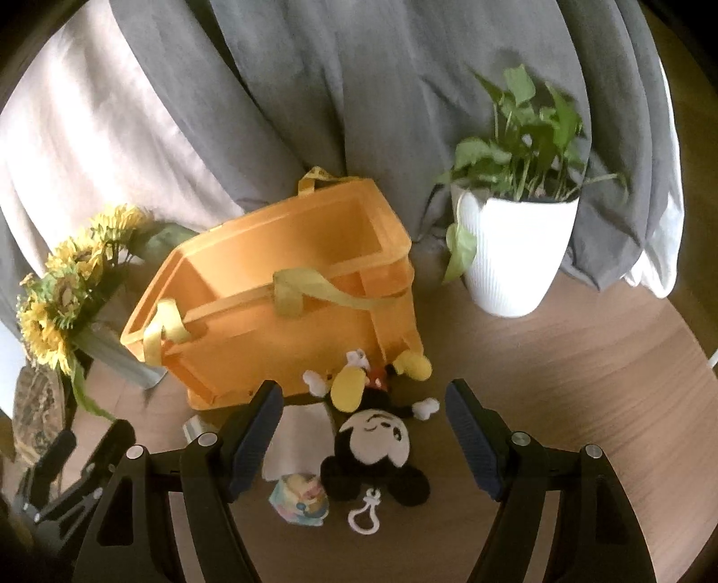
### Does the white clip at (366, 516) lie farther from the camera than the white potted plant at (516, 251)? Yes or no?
No.

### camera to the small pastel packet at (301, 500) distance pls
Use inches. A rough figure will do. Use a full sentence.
The small pastel packet at (301, 500) appears at a camera distance of 6 inches.

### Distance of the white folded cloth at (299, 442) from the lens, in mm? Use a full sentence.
The white folded cloth at (299, 442) has a depth from the camera of 237 millimetres.

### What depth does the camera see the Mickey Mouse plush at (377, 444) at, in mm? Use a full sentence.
The Mickey Mouse plush at (377, 444) appears at a camera distance of 182 millimetres.

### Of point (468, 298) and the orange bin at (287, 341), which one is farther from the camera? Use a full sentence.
Of the orange bin at (287, 341) and point (468, 298), the more distant from the viewpoint is point (468, 298).

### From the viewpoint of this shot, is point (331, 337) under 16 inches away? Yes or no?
Yes.

